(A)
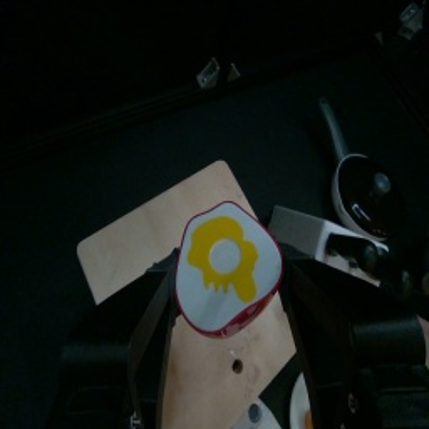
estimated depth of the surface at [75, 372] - 7 cm
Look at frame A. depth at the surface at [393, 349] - 7 cm
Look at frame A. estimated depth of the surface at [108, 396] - 7 cm
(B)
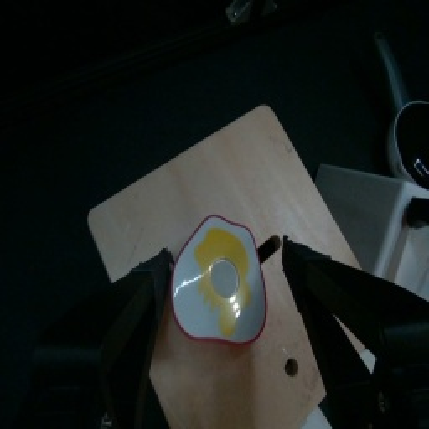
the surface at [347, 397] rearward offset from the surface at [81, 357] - 3 cm
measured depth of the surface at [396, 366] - 7 cm
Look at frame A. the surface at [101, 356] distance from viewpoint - 7 cm
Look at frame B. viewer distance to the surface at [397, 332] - 7 cm
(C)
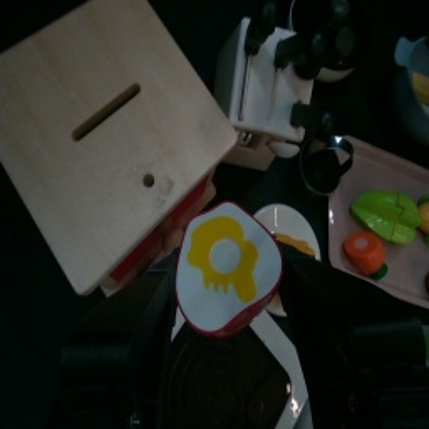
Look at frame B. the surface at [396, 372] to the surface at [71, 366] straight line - 9 cm
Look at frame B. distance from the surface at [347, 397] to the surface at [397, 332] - 4 cm
